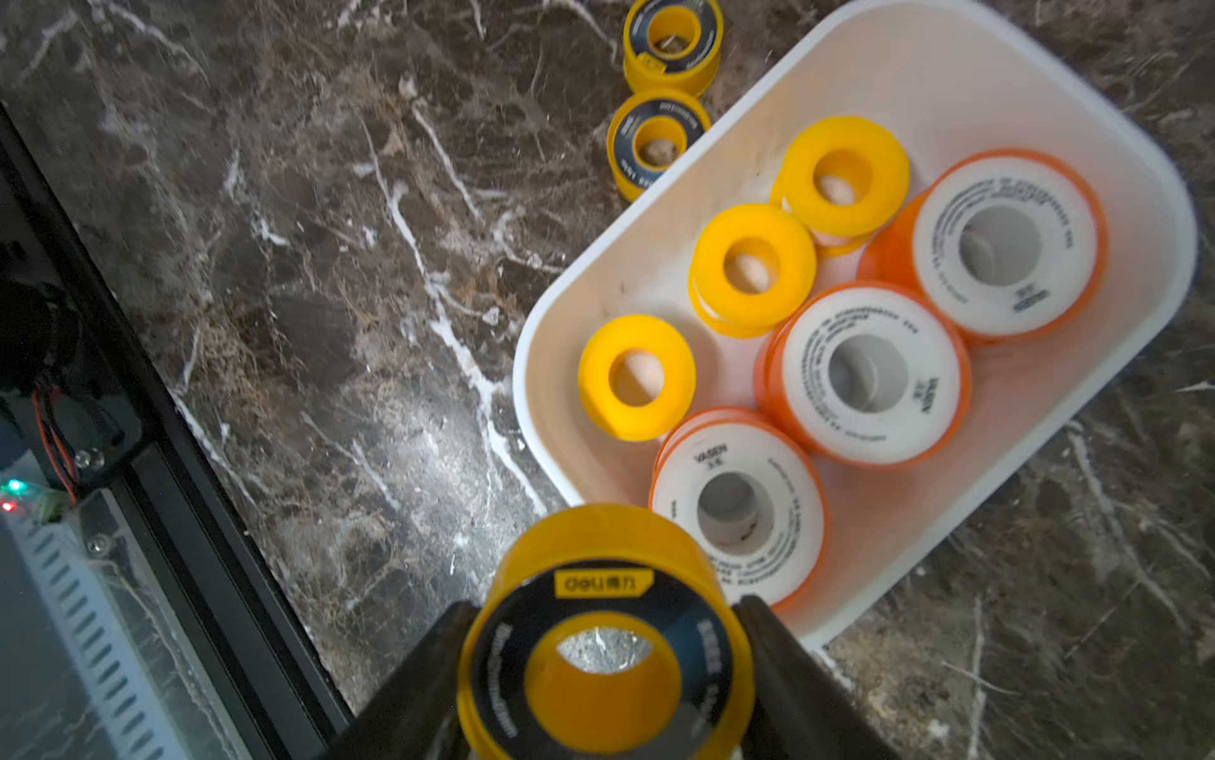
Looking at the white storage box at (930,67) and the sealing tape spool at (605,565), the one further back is the white storage box.
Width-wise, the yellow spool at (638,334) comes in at 57 mm.
